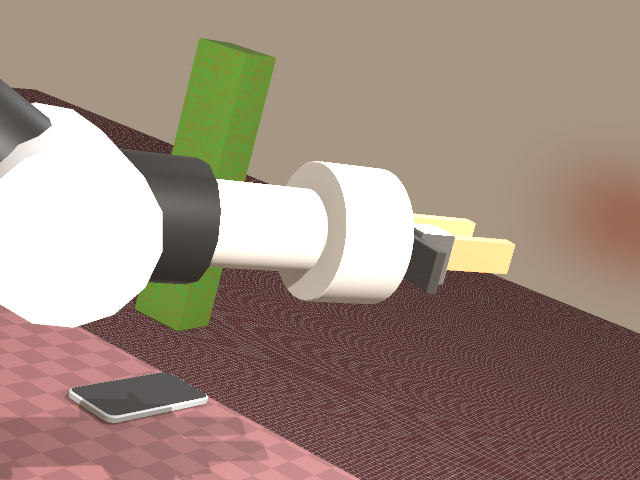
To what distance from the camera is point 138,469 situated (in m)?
1.007

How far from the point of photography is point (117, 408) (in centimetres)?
109.9

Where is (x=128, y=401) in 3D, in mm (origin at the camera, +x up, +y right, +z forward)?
(-160, -189, 1122)

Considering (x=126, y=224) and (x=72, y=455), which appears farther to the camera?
(x=72, y=455)

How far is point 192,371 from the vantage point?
3.257m

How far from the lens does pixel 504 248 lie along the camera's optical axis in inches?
24.98

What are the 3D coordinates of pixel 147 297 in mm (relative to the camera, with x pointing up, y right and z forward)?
(-183, -548, 3602)

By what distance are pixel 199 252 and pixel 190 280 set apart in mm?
20

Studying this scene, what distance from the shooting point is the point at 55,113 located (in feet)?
1.745

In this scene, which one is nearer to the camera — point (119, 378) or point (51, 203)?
point (51, 203)

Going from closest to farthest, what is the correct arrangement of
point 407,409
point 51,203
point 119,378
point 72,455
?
point 51,203, point 72,455, point 119,378, point 407,409

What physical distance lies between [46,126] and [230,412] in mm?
722

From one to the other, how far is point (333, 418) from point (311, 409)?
6.9 centimetres

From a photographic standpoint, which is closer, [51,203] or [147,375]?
[51,203]

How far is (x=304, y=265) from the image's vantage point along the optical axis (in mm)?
578

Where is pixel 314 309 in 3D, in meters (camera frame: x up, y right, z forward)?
(-0.255, -0.020, 4.166)

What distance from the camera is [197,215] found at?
1.724ft

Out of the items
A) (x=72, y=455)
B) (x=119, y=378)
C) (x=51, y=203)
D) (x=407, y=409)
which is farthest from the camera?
(x=407, y=409)

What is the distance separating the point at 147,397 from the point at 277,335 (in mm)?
2630

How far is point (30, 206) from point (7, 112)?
45 mm

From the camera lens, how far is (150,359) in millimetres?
3261

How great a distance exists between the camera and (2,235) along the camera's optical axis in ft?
1.545

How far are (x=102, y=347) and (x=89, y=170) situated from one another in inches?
32.09
